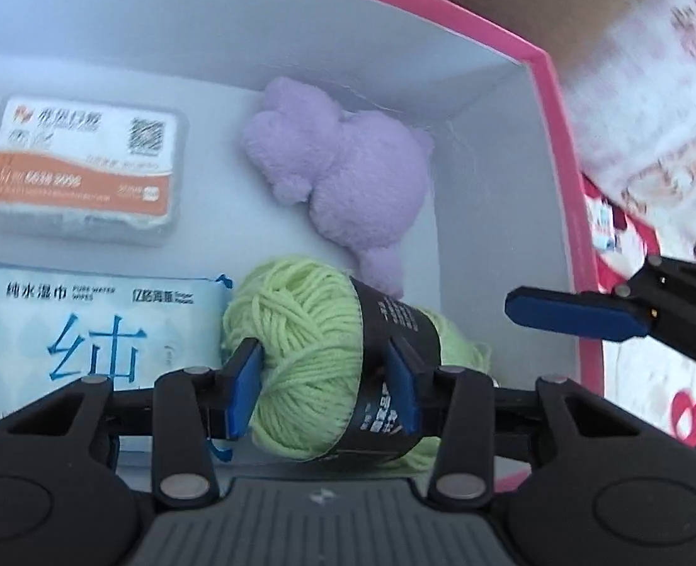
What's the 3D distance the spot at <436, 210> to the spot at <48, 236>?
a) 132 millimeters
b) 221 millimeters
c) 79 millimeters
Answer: b
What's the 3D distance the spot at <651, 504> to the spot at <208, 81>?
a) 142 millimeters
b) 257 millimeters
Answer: b
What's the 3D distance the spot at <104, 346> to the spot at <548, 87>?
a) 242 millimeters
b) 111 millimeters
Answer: a
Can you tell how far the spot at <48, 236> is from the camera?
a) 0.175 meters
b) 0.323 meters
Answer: a
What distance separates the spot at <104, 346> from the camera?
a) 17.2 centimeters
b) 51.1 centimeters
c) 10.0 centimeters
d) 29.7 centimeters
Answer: a
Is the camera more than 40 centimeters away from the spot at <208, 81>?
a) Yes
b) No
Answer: b
